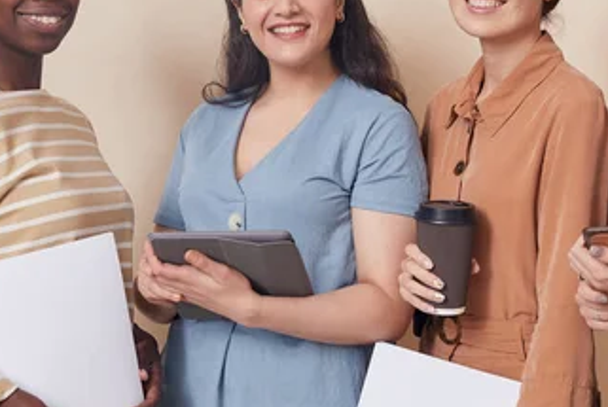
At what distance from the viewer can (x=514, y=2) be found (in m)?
1.63

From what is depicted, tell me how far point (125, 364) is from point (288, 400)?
0.24m

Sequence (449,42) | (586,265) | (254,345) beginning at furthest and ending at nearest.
(449,42), (254,345), (586,265)

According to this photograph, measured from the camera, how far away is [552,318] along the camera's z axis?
5.02 feet

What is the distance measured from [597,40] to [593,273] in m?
1.19

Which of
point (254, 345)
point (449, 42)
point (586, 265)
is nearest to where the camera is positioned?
point (586, 265)

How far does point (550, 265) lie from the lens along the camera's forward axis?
154 cm

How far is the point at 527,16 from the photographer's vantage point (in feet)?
5.40

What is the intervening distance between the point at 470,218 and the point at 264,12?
1.53 feet

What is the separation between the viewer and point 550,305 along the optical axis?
1.53 meters

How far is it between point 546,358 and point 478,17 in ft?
1.68

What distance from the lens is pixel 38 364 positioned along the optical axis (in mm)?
1565

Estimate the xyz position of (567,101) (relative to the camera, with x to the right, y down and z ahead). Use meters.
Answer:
(0.37, -0.14, 1.57)

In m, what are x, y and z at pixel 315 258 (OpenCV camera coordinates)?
(0.02, 0.08, 1.67)

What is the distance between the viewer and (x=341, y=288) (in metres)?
1.66

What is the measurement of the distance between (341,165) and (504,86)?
0.27 metres

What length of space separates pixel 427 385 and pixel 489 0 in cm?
57

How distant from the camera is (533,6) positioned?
165 centimetres

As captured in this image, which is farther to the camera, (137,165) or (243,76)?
(137,165)

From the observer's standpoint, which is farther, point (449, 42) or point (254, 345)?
point (449, 42)

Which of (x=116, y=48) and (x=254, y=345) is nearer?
(x=254, y=345)

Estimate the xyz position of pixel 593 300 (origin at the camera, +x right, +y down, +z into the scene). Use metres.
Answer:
(0.37, 0.13, 1.43)

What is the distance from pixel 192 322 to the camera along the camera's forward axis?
1764 mm
